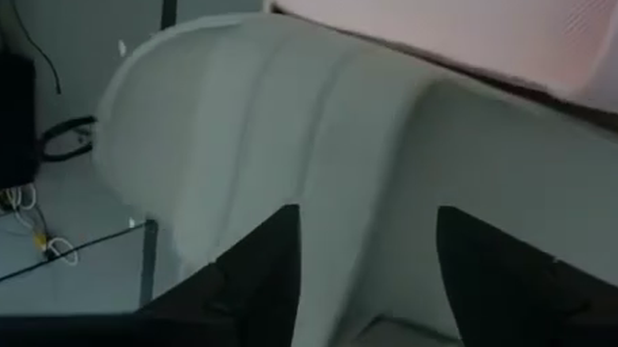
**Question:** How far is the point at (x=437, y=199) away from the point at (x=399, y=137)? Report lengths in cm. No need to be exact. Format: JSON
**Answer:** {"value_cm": 4}

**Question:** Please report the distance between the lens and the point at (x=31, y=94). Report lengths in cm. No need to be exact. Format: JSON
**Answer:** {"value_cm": 202}

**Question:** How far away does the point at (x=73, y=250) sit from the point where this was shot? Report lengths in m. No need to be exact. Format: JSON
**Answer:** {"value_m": 2.13}

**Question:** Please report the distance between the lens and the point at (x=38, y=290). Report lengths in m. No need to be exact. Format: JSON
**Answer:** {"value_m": 2.36}

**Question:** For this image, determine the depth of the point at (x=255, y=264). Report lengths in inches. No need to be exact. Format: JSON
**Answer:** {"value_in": 3}

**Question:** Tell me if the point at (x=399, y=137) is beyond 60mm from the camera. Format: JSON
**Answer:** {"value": true}

